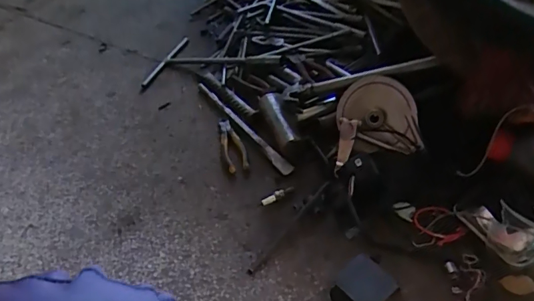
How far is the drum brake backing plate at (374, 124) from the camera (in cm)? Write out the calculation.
Edges: (336, 118), (418, 118)
Physical size across the view ~ 13.6 cm
Size in the image = 418 - 336 = 82 px
Focal length ~ 460 px
Depth = focal length * physical size / size in the image = 460 * 13.6 / 82 = 76.3 cm
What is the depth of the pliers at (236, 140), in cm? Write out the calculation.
Edges: (225, 119), (244, 170)
Physical size across the view ~ 10.1 cm
Size in the image = sqrt((244 - 225)**2 + (170 - 119)**2) = 54 px
Depth = focal length * physical size / size in the image = 460 * 10.1 / 54 = 86.0 cm
